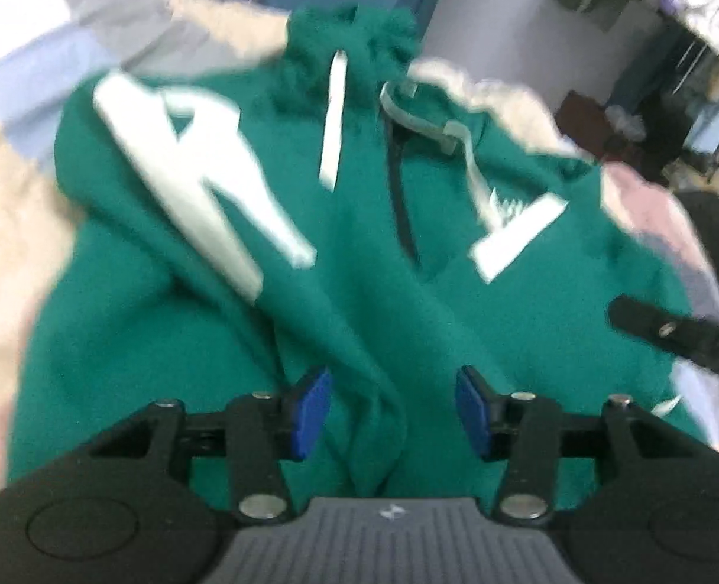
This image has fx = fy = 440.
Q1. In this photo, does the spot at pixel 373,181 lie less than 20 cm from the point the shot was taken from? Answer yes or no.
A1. No

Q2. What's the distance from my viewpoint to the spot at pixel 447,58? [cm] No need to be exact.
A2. 217 cm

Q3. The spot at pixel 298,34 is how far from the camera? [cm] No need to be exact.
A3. 37 cm

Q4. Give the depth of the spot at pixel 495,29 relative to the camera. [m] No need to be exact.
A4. 2.00 m

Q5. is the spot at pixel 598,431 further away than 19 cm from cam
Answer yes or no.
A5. No

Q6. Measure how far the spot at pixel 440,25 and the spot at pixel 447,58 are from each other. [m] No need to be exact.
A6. 0.20 m

